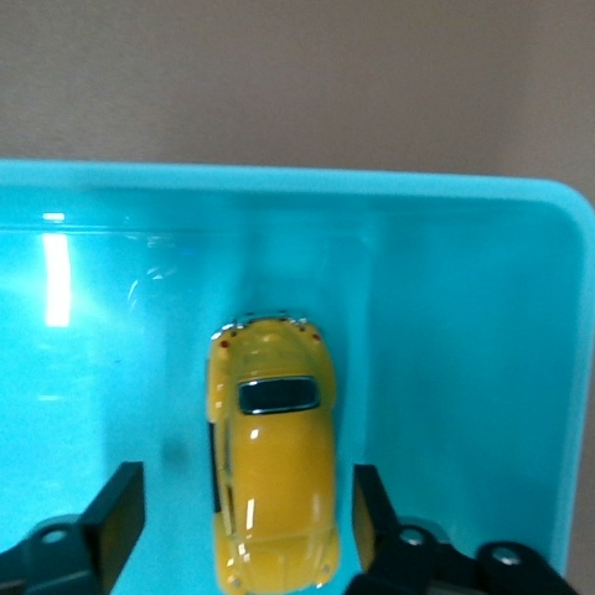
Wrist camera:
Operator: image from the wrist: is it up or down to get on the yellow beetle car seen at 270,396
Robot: up
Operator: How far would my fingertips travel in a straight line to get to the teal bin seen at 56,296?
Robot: 91 millimetres
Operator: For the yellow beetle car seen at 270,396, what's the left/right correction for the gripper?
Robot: 8 millimetres right
